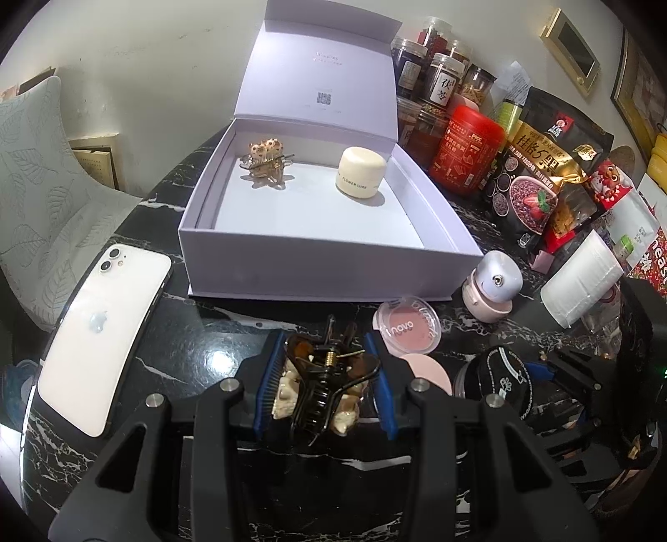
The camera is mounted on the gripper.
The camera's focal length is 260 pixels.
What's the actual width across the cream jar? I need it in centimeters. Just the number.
5.3

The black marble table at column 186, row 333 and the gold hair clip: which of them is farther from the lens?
gold hair clip

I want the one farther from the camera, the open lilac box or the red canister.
red canister

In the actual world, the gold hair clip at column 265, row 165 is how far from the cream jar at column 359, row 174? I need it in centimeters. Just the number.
10.4

